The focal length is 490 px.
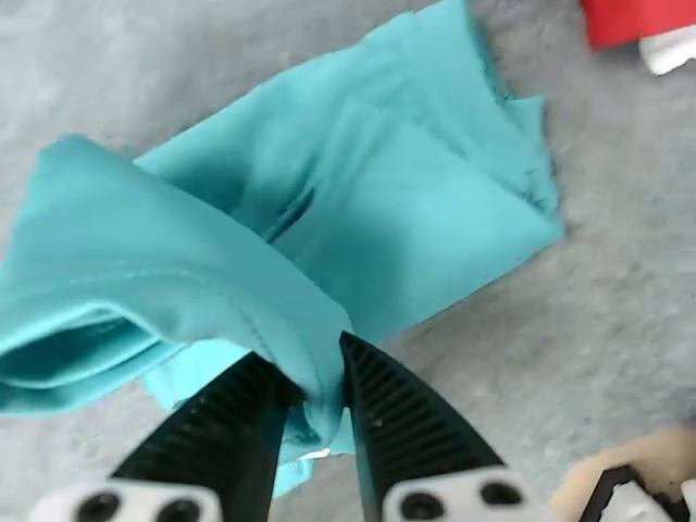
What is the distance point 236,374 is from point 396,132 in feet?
0.37

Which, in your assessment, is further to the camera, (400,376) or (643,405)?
(643,405)

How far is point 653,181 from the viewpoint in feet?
0.67

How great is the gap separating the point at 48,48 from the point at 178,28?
0.05m

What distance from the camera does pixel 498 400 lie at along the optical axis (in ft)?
0.77

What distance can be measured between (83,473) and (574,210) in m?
0.26

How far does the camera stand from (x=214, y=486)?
8.0 cm

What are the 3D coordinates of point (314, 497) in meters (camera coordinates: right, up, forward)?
(-0.011, -0.123, 0.254)

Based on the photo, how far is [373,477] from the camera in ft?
0.27

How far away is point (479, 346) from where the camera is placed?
0.23 m

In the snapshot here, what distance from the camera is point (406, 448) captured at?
8.7cm

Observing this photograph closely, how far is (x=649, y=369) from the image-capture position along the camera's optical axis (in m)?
0.23

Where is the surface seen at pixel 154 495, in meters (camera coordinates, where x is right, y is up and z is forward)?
(-0.027, -0.035, 0.073)

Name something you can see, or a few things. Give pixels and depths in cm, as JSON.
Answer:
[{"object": "teal shirt", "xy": [413, 228], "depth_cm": 19.9}]

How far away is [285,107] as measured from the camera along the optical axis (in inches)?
7.18

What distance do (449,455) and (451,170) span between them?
13.2 centimetres

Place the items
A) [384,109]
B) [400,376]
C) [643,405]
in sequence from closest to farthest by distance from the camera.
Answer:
[400,376]
[384,109]
[643,405]

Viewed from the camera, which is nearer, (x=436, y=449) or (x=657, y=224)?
(x=436, y=449)
